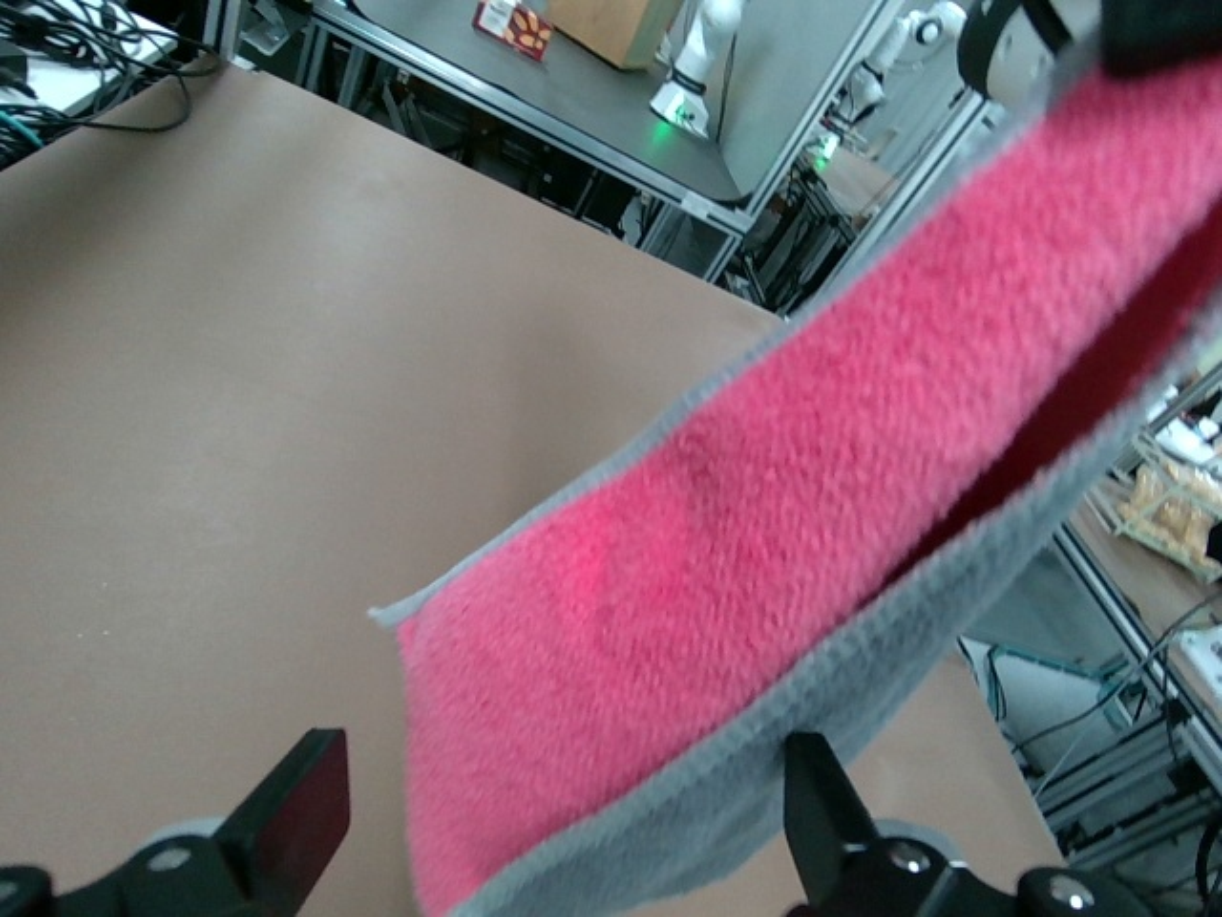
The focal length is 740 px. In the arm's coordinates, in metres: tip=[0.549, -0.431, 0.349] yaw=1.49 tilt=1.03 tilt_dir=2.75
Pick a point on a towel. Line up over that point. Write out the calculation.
Towel: at (757, 577)
Spot straight below the gripper: (570, 746)
Offset right in the image ≈ 0.008 m
Offset up in the image ≈ 0.002 m
Image right, in the arm's axes = (cos(yaw), sin(yaw)) = (cos(1.49), sin(1.49)) = (0.081, 0.997)
Image up, in the arm's axes = (-sin(yaw), cos(yaw)) = (-0.997, 0.081)
Move = offset right × image right + offset up × image up = 0.008 × (0.081, 0.997) + 0.002 × (-0.997, 0.081) = (-0.001, 0.008) m
New position = tip + move = (0.549, -0.431) + (-0.001, 0.008) = (0.548, -0.423) m
Length of the move = √((-0.001)² + 0.008²) = 0.008 m
Lined up before moving (within 0.02 m)? 0.008 < 0.02, so yes
